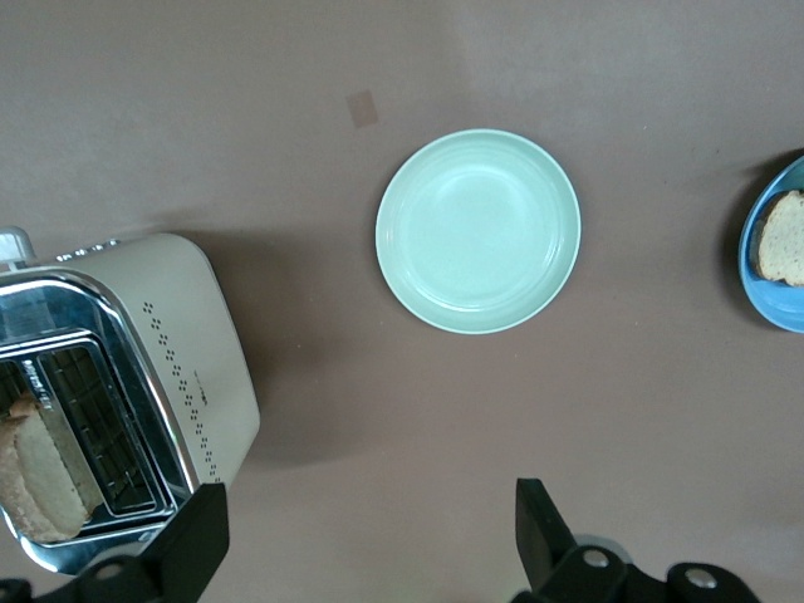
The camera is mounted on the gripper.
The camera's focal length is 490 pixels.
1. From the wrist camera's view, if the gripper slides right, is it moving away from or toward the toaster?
Away from.
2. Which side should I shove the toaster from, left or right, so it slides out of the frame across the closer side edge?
Right.
